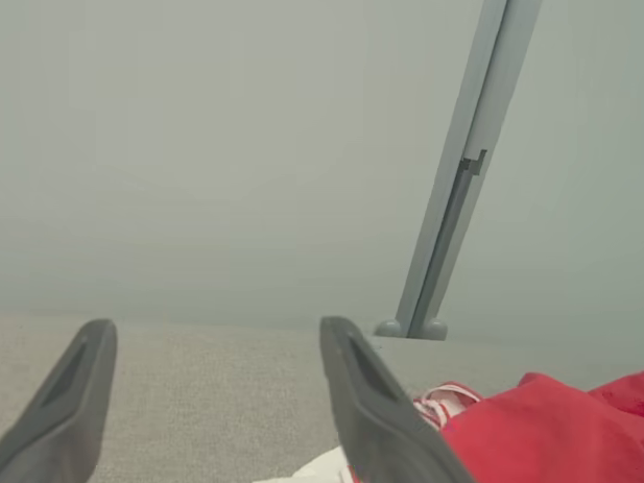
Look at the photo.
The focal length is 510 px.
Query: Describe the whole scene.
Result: Two dark grey gripper fingers extend up from the bottom of the view over a speckled grey surface. A crumpled red cloth with some white and striped parts lies at the lower right. Behind it is a plain pale grey-green backdrop with a slanted grey metal-looking frame piece.
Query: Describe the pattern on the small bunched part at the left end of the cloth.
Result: It has red and white stripes.
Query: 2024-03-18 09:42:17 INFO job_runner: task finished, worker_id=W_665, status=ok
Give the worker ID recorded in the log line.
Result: W_665
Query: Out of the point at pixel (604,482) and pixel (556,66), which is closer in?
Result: The point at pixel (604,482).
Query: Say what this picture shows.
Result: A gripper's two grey fingers reach over a grey surface beside a crumpled red and white cloth, with a pale wall-like panel behind.
